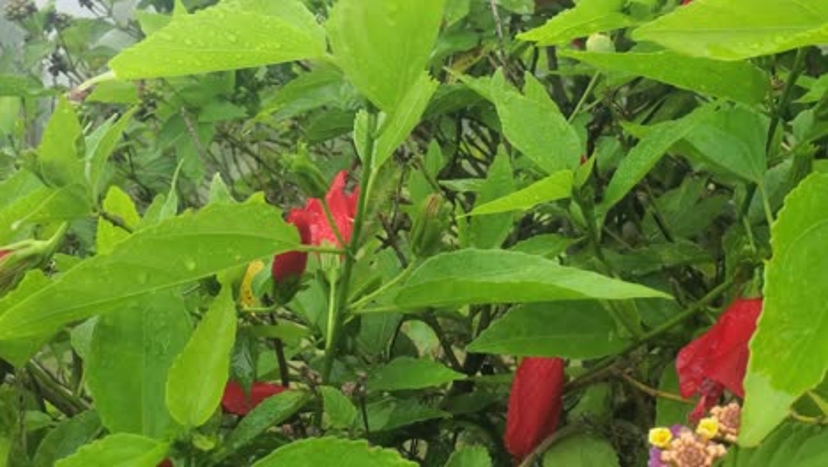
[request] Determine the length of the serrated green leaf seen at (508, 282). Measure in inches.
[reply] 3.5 inches.
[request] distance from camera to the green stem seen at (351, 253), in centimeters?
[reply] 65.9 centimeters.
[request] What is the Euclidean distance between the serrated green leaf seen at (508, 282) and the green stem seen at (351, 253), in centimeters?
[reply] 8.4 centimeters.
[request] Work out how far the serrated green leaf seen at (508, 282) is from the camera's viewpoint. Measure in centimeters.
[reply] 59.5 centimeters.
